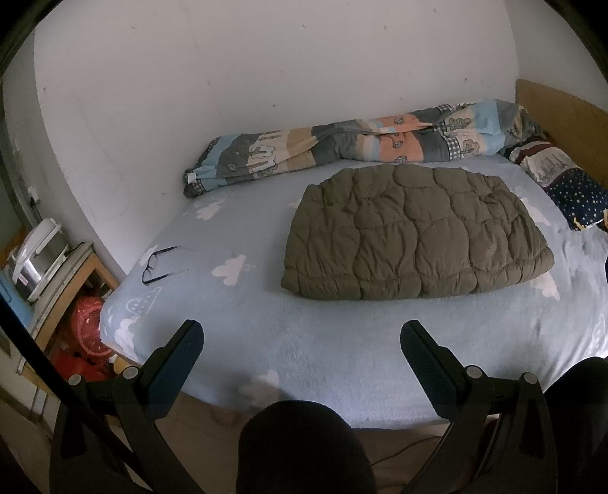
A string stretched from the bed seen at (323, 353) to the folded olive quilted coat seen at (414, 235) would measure 242 mm.
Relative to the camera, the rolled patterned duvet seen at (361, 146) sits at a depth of 828 mm.
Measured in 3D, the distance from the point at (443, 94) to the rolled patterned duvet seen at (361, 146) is 781 mm.
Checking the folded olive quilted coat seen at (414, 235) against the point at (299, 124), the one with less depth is the folded olive quilted coat seen at (414, 235).
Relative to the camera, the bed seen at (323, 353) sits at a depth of 351 mm.
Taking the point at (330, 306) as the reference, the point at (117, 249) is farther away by 221 mm.
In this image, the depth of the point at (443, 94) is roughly 929 mm.
